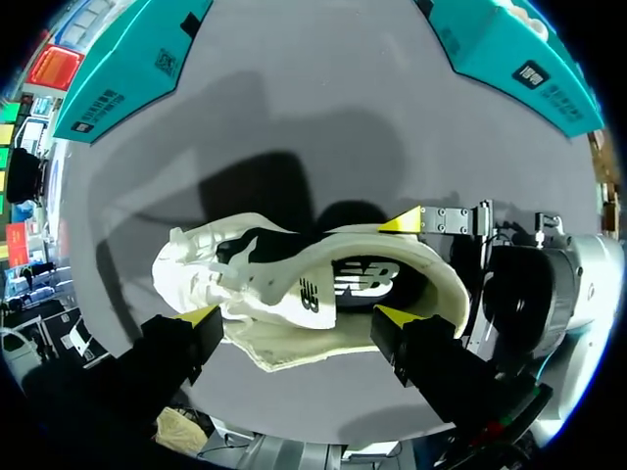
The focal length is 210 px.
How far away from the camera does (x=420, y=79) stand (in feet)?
0.534

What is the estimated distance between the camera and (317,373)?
0.715ft

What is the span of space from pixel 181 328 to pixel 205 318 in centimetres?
1.7

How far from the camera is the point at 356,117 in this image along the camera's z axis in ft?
0.600

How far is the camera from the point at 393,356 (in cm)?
7.6

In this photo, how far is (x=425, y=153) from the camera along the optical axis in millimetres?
175

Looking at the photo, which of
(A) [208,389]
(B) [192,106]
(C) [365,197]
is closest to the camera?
(C) [365,197]

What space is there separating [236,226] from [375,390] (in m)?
0.266

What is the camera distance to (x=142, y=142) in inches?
9.10

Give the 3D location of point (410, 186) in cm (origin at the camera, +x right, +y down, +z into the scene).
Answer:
(10.3, -4.7, 18.2)

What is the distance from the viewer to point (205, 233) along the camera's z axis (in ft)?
0.528

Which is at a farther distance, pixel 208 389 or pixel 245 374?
pixel 208 389

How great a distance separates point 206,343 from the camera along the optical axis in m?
0.079

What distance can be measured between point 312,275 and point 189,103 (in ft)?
0.911

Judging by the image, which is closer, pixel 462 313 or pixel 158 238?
pixel 462 313

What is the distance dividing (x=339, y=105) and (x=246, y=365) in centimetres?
33.9

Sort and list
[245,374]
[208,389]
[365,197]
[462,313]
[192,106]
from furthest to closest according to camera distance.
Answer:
[208,389] > [245,374] > [192,106] > [365,197] > [462,313]

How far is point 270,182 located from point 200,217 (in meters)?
0.096

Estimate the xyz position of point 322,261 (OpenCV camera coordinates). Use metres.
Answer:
(0.009, 0.015, 0.112)

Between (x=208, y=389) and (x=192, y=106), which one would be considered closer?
(x=192, y=106)

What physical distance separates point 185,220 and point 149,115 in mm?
211

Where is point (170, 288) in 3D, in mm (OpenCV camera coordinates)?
(-136, 54, 171)

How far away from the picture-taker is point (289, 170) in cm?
20.0
